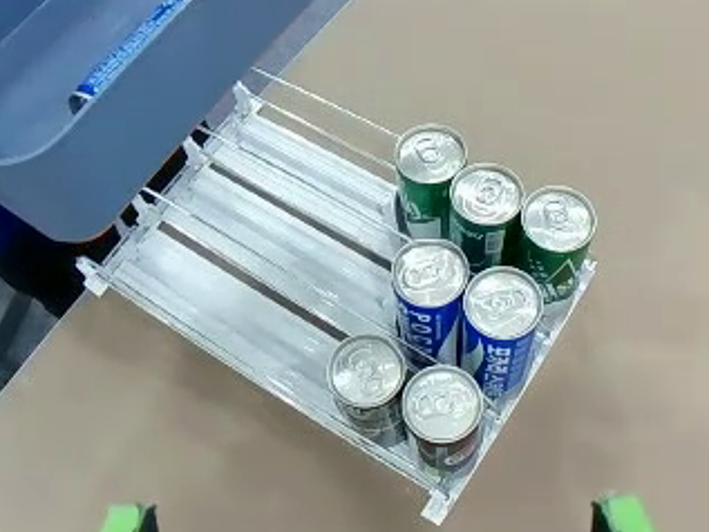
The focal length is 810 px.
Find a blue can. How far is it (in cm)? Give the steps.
Position in the image: (428, 269)
Opposite edges: (396, 307), (460, 298)
Apparent size = √((460 − 396)² + (307 − 298)²) = 65 px
Actual size ≈ 4.4 cm
Depth = focal length × actual size ÷ apparent size = 810 × 4.4 ÷ 65 = 54.8 cm
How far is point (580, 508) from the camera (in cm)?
58.6
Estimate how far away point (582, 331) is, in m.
0.650
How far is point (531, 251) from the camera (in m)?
0.543
